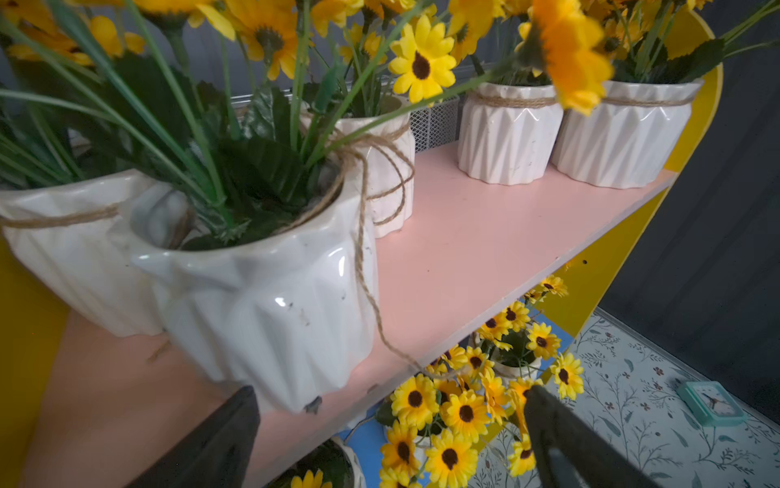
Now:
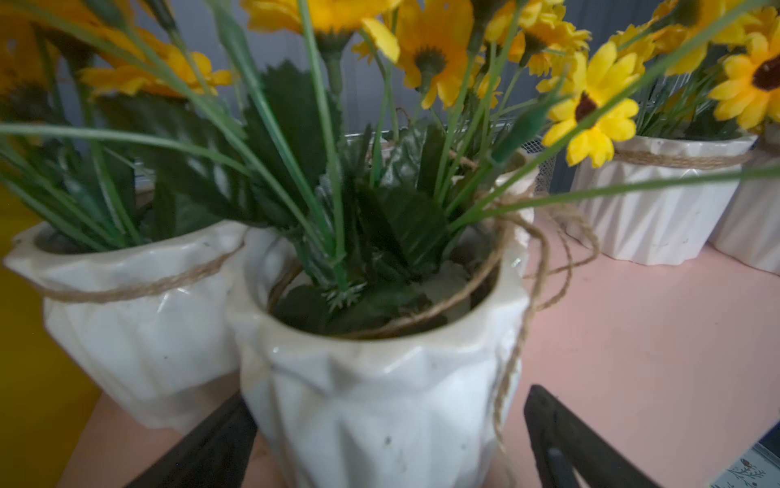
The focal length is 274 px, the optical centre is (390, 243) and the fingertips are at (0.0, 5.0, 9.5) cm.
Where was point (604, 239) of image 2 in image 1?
[480, 169]
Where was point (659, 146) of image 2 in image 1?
[505, 91]
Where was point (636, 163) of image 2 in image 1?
[493, 106]
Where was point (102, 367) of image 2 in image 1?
[75, 279]
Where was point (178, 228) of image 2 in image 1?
[119, 167]
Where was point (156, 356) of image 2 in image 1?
[119, 265]
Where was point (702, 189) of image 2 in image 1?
[534, 123]
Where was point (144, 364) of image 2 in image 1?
[110, 274]
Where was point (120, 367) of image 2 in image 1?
[91, 278]
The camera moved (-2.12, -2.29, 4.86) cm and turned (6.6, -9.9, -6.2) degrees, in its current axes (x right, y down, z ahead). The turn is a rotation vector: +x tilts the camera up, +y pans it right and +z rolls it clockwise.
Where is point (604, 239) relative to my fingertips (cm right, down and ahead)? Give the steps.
Same point in image 1: (480, 169)
Lens distortion: small
With the camera's turn undone = (480, 169) rotated by (-6.6, 9.9, 6.2) degrees = (540, 211)
Disparity in x = 540 − 604 = -64 px
Pixels from centre = 540 − 390 = 150 px
Depth = (focal length × move right − pixels from centre × move ahead) ÷ disparity = (274 × (-2.12) − 150 × 4.86) ÷ (-64) = (-580.88 − 729) ÷ (-64) = -1309.88 ÷ (-64) = 20.5 cm
Right of the camera = (x − centre x) × depth ÷ focal length = (604 − 390) × 20.5 ÷ 274 = 16.0 cm
Down from the camera = (y − centre y) × depth ÷ focal length = (239 − 243) × 20.5 ÷ 274 = -0.3 cm
From the fingertips = (right, down, depth) − fingertips = (16.0, -0.3, 20.5) − (0.0, 5.0, 9.5) = (16.0, -5.3, 11.0) cm
Between the fingers? no
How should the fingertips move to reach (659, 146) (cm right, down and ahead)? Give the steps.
Same point in image 1: (505, 91)
Lens distortion: small
With the camera's turn undone = (505, 91) rotated by (-6.6, 9.9, 6.2) degrees = (573, 134)
Disparity in x = 573 − 659 = -86 px
Pixels from centre = 573 − 390 = 183 px
Depth = (focal length × move right − pixels from centre × move ahead) ÷ disparity = (274 × (-2.12) − 183 × 4.86) ÷ (-86) = (-580.88 − 889.38) ÷ (-86) = -1470.26 ÷ (-86) = 17.1 cm
Right of the camera ≈ 16.9 cm
Down from the camera ≈ -5.7 cm
From the fingertips = (right, down, depth) − fingertips = (16.9, -5.7, 17.1) − (0.0, 5.0, 9.5) = (16.9, -10.7, 7.6) cm
Between the fingers? no
